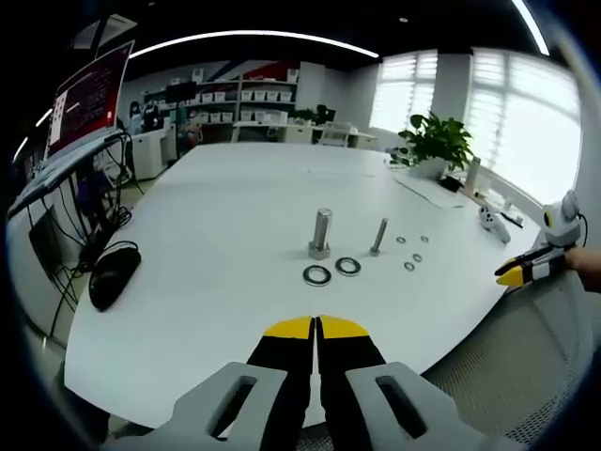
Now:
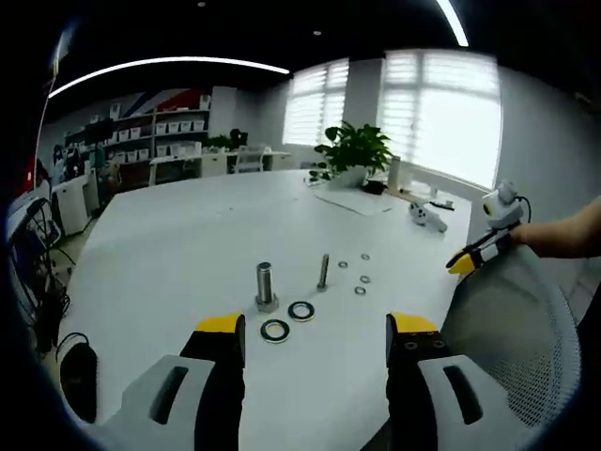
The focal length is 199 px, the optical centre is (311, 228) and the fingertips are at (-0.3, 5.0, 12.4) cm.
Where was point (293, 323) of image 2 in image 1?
[336, 274]
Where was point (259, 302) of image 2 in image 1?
[312, 246]
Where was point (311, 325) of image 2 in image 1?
[353, 280]
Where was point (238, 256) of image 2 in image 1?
[301, 212]
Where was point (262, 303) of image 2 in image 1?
[314, 249]
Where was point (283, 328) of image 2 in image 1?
[324, 275]
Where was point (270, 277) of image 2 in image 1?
[328, 224]
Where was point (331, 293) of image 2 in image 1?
[382, 260]
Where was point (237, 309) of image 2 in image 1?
[289, 250]
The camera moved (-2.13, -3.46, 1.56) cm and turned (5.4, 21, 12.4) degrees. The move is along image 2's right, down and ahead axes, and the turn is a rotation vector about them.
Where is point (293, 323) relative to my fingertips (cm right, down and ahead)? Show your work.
Match in image 1: (336, 274)
Lens distortion: too large to triangulate
Estimated depth ~ 23.2 cm
Right of the camera ~ -2.3 cm
Down from the camera ~ 12.1 cm
From the fingertips = (right, down, depth) - fingertips = (-2.3, 12.1, 23.2) - (-0.3, 5.0, 12.4) = (-2.0, 7.1, 10.8) cm
Between the fingers? no
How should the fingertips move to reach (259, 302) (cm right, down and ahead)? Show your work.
Match in image 1: (312, 246)
Lens distortion: too large to triangulate
Estimated depth ~ 24.3 cm
Right of the camera ~ -6.9 cm
Down from the camera ~ 9.6 cm
From the fingertips = (right, down, depth) - fingertips = (-6.9, 9.6, 24.3) - (-0.3, 5.0, 12.4) = (-6.6, 4.6, 11.9) cm
Between the fingers? no
